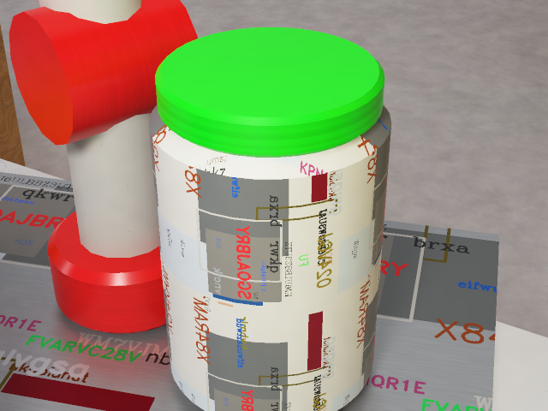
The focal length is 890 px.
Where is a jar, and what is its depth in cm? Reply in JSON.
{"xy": [271, 217], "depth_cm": 30.3}
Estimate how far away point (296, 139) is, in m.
0.29
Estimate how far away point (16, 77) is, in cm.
38.0
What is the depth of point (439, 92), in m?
2.40
